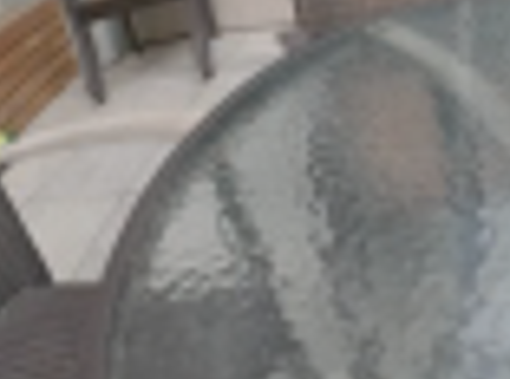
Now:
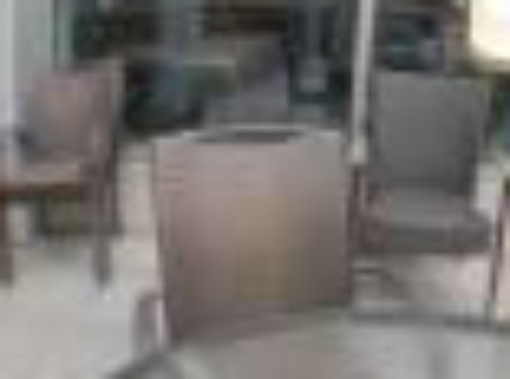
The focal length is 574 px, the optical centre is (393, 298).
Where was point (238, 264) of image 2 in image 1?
[383, 0]
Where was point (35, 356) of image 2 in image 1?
[142, 159]
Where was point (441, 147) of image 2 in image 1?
out of view
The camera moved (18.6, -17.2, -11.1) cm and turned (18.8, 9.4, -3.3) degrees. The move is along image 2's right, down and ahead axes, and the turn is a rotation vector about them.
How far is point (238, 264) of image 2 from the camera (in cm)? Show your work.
Same point in image 1: (383, 0)
Lens distortion: too large to triangulate
Depth by eye ≈ 136.0 cm
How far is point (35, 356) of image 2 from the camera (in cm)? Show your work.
Same point in image 1: (142, 159)
Lens distortion: too large to triangulate
Depth by eye ≈ 186.8 cm
